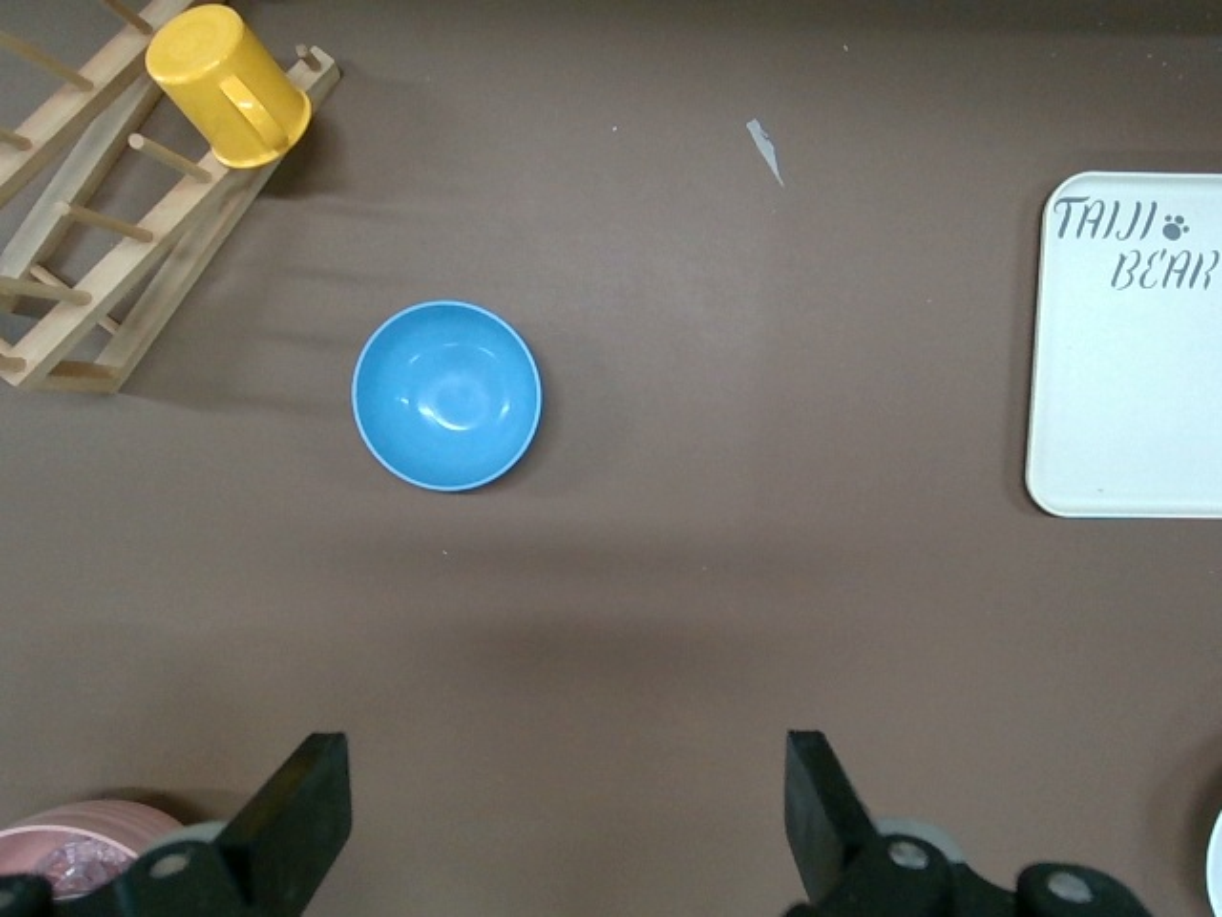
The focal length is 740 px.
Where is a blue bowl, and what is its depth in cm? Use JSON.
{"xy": [447, 392], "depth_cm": 56.3}
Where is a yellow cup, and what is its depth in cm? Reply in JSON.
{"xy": [205, 58], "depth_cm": 43.9}
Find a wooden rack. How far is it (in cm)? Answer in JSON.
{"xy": [104, 100], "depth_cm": 51.3}
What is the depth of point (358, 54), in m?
0.553
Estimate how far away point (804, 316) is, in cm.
57.3
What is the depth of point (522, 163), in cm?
56.1
